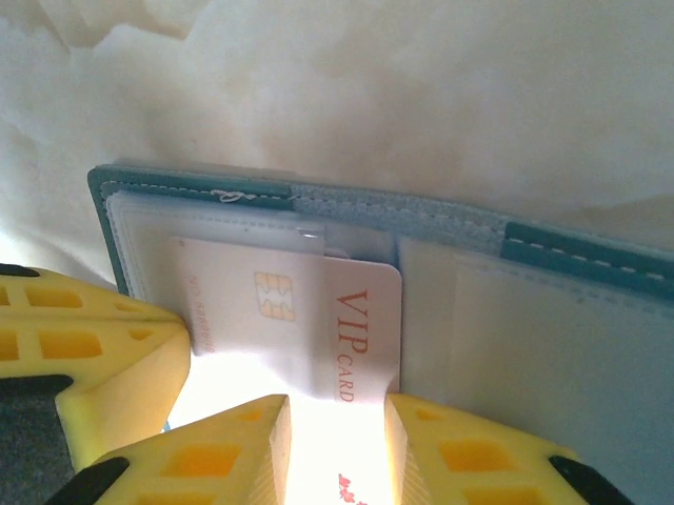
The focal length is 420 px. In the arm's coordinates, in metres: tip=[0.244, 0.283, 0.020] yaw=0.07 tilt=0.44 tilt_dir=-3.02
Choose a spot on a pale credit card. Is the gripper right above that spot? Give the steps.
Pale credit card: pixel (316, 316)
Going straight down, the gripper lands at: (347, 399)
Error right in the image ~ -0.008 m
Error up in the image ~ 0.022 m
Image right, in the arm's axes = (cos(yaw), sin(yaw)) = (cos(0.07), sin(0.07)) = (0.998, 0.070)
Image up, in the arm's axes = (-sin(yaw), cos(yaw)) = (-0.070, 0.998)
Move = error right * image right + error up * image up = -0.008 * (0.998, 0.070) + 0.022 * (-0.070, 0.998) = (-0.010, 0.021) m
Goal = tip + move = (0.244, 0.283) + (-0.010, 0.021) = (0.234, 0.304) m
Distance to move = sqrt((-0.010)**2 + 0.021**2) = 0.023 m
Lined up (within 0.02 m)? 0.023 >= 0.02, so no
